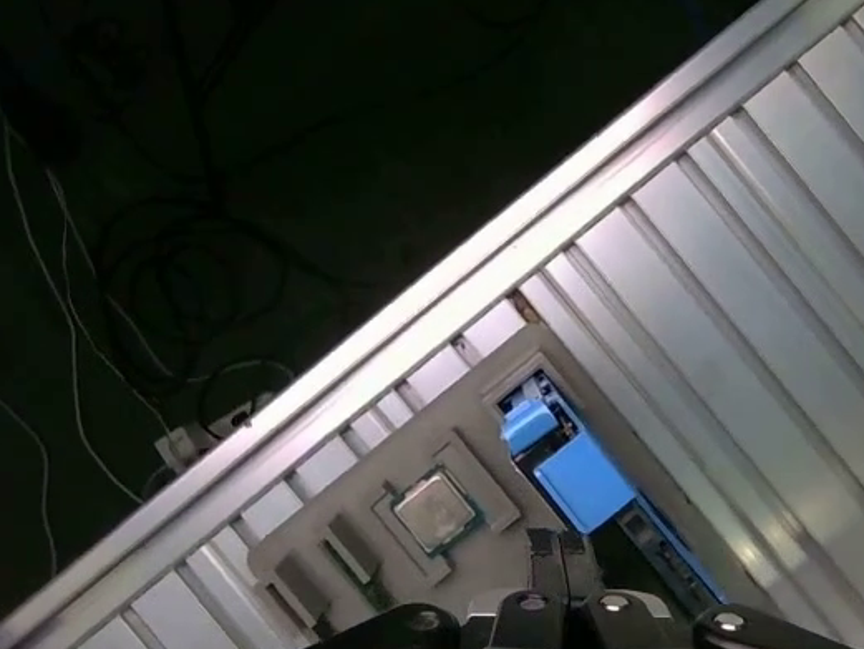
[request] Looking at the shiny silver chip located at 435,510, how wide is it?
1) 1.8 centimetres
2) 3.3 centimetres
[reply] 2
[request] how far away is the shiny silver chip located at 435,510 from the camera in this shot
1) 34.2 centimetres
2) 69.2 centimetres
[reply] 1
